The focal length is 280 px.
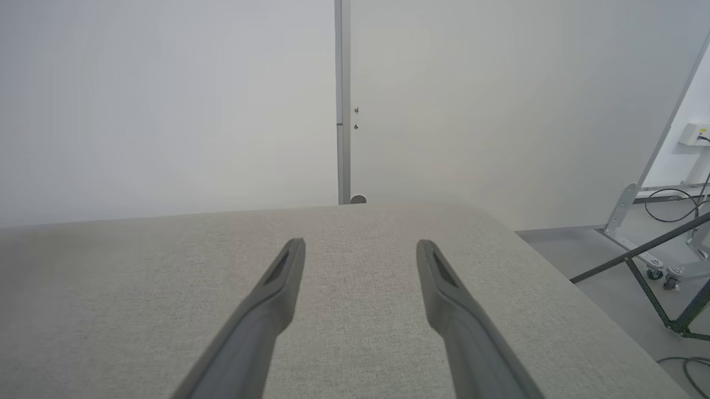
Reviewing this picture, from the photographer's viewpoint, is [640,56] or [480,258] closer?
[480,258]

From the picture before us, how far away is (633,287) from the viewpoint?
773 millimetres

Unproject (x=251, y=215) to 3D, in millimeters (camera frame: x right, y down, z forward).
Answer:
(-158, 24, 438)

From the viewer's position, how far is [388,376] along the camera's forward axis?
220 mm

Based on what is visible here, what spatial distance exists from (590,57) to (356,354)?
0.87 metres

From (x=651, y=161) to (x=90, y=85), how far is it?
1.43 metres

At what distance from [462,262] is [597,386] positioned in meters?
0.16

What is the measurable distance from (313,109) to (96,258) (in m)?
0.43

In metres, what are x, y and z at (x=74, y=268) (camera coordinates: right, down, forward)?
(-0.320, 0.079, 0.314)

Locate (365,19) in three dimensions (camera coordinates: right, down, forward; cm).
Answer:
(2.1, -36.6, 57.0)

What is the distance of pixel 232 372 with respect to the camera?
61mm

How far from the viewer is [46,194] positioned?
0.56 m

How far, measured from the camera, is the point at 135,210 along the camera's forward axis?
613mm

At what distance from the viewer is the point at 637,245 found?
0.92 m

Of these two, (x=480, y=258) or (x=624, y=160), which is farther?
(x=624, y=160)

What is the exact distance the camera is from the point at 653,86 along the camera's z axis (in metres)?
0.72

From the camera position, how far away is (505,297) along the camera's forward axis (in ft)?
0.98

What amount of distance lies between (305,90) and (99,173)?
453 mm

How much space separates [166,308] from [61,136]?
51.7 centimetres

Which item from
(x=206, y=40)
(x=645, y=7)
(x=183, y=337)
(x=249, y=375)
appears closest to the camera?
(x=249, y=375)

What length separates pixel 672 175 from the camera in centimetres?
125.2

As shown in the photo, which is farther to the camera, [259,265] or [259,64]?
[259,64]

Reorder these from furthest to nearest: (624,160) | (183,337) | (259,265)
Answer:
(624,160)
(259,265)
(183,337)
